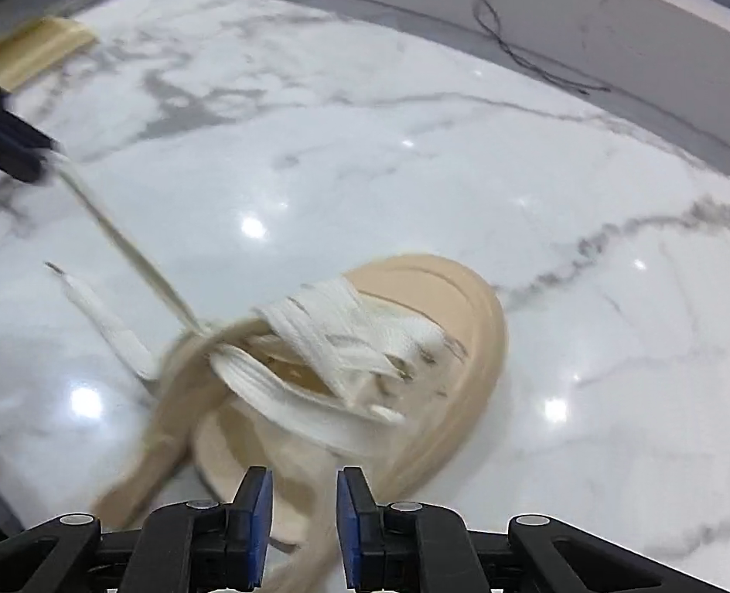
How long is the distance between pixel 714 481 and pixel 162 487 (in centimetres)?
28.8

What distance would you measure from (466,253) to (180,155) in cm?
24.0

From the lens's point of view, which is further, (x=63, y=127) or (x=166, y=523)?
(x=63, y=127)

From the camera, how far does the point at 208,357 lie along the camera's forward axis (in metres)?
0.20

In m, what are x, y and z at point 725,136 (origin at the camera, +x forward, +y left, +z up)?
(1.272, -0.956, 0.434)

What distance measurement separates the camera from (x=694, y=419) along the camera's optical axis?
299 mm

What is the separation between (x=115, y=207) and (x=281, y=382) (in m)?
0.27

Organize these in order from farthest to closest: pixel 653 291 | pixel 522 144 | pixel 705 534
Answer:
pixel 522 144
pixel 653 291
pixel 705 534

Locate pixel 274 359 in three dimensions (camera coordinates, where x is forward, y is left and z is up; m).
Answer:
(0.213, 0.034, -0.023)

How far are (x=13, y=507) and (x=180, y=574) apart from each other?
0.24 metres

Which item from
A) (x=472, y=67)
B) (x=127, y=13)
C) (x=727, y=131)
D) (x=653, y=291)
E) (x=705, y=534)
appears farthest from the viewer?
(x=727, y=131)

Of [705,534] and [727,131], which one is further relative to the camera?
[727,131]

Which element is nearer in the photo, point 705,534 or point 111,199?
point 705,534

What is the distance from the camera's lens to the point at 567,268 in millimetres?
373

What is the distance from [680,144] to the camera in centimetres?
126.1

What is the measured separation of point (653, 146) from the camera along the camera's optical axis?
1.604ft

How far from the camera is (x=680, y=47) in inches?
47.99

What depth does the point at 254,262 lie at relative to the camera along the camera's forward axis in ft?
1.20

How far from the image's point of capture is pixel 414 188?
1.378 feet

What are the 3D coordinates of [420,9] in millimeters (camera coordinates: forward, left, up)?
(1638, -187, 888)

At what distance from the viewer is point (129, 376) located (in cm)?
30.3

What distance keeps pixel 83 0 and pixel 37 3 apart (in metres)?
0.29

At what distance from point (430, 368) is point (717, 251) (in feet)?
1.02
